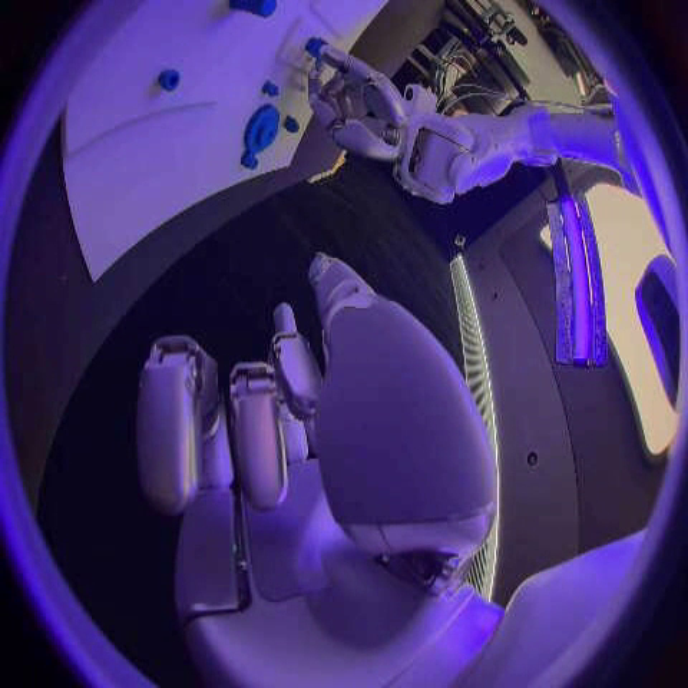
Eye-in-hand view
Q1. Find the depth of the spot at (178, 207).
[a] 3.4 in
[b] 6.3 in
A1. b

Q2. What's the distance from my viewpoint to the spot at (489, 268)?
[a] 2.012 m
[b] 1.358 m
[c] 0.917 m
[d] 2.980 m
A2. a

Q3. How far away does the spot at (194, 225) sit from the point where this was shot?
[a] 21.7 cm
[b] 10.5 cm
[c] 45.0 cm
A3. a

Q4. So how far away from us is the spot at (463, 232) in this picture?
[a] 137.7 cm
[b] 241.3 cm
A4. b

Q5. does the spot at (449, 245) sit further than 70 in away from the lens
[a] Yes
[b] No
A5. a

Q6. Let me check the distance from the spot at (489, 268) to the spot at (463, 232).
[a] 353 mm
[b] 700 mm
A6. b

